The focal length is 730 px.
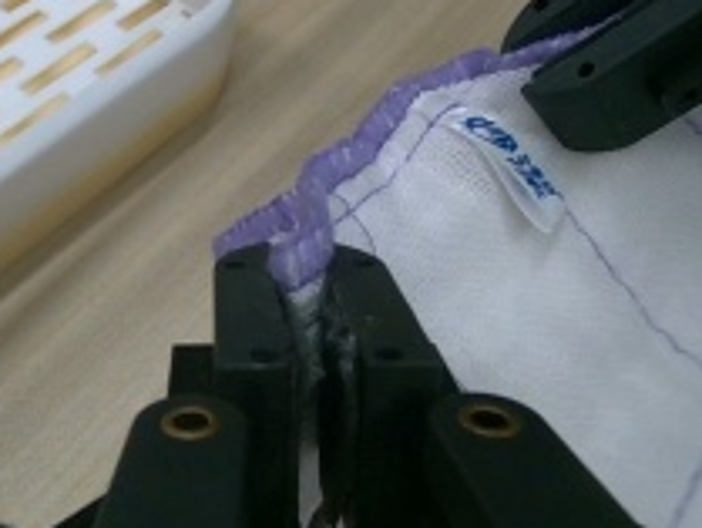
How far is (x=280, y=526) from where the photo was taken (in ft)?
0.261

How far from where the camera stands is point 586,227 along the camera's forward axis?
0.143 m

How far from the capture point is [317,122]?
19.0 cm

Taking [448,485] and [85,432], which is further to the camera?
[85,432]

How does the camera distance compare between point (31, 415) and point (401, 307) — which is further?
point (31, 415)

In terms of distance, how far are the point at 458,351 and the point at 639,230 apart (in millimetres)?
55

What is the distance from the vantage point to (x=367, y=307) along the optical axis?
8.9cm

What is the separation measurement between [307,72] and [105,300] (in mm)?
88

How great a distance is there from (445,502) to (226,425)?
0.021 m

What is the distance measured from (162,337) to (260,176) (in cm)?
4.9

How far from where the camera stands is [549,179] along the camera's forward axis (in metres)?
0.136

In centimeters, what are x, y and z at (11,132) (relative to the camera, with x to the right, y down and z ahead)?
(-7.6, -2.9, 15.4)

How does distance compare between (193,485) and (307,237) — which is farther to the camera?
(307,237)

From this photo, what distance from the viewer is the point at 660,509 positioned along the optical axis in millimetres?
129

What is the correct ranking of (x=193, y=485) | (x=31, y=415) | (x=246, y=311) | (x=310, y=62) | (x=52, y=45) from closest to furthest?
(x=193, y=485) → (x=246, y=311) → (x=31, y=415) → (x=52, y=45) → (x=310, y=62)

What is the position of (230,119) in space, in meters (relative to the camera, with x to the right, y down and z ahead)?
(-0.031, -0.037, 0.185)

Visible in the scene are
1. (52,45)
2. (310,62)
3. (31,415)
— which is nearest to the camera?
(31,415)

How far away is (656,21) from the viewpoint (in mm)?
109

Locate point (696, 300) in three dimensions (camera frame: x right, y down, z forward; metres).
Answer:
(0.070, 0.008, 0.162)

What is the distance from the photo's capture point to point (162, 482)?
60 millimetres

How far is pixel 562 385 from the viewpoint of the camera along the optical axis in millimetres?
134

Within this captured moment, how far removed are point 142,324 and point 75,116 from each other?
0.045 meters

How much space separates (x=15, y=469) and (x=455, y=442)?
0.313ft
